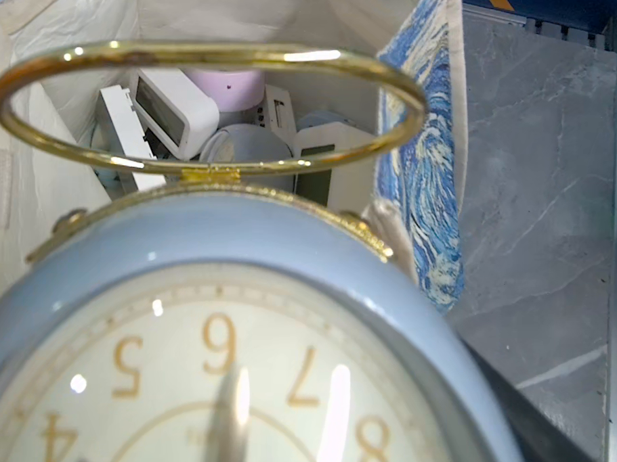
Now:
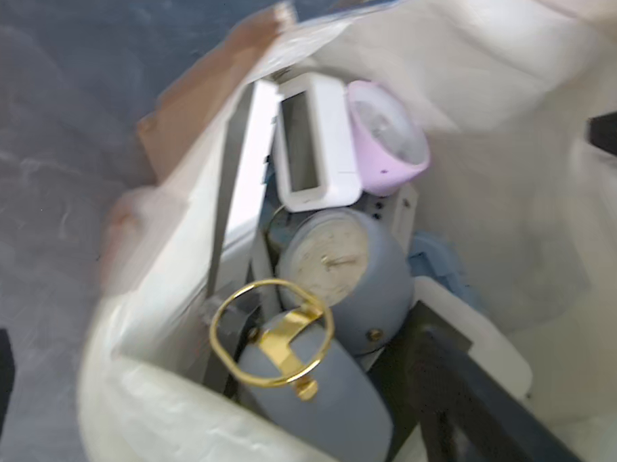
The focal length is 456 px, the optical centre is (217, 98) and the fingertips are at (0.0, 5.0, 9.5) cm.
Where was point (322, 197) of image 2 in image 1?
[188, 132]
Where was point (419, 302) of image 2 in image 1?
[301, 151]
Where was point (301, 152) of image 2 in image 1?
[164, 116]
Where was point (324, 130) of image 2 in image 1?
[162, 88]
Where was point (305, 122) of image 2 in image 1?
[153, 94]
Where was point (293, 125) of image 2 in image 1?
[151, 103]
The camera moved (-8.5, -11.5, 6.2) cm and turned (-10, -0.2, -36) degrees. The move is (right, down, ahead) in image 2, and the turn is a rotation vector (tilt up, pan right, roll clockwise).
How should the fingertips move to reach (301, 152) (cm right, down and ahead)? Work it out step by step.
In image 1: (164, 116)
Lens distortion: small
Corrected for the turn = (164, 116) rotated by (10, 0.2, 36) degrees = (189, 6)
Parallax in y = 6 − 152 = -146 px
Pixels from centre = 6 − 98 = -92 px
Depth = (focal length × move down − pixels from centre × move ahead) / parallax = (456 × (-11.5) − (-92) × 6.2) / (-146) = (-5244 − (-570.4)) / (-146) = -4673.6 / (-146) = 32.0 cm
Right of the camera ≈ 5.9 cm
Down from the camera ≈ 3.6 cm
Offset = (right, down, depth) − fingertips = (5.9, 3.6, 32.0) − (0.0, 5.0, 9.5) = (5.9, -1.4, 22.5) cm
Between the fingers? no
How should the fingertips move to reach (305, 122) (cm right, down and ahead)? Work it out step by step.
In image 1: (153, 94)
Lens distortion: small
Corrected for the turn = (153, 94) rotated by (10, 0.2, 36) degrees = (193, -19)
Parallax in y = -19 − 122 = -141 px
Pixels from centre = -19 − 98 = -117 px
Depth = (focal length × move down − pixels from centre × move ahead) / parallax = (456 × (-11.5) − (-117) × 6.2) / (-141) = (-5244 − (-725.4)) / (-141) = -4518.6 / (-141) = 32.0 cm
Right of the camera = (x − centre x) × depth / focal length = (305 − 217) × 32.0 / 456 = 6.2 cm
Down from the camera = (y − centre y) × depth / focal length = (122 − 98) × 32.0 / 456 = 1.7 cm
Offset = (right, down, depth) − fingertips = (6.2, 1.7, 32.0) − (0.0, 5.0, 9.5) = (6.2, -3.3, 22.5) cm
Between the fingers? no
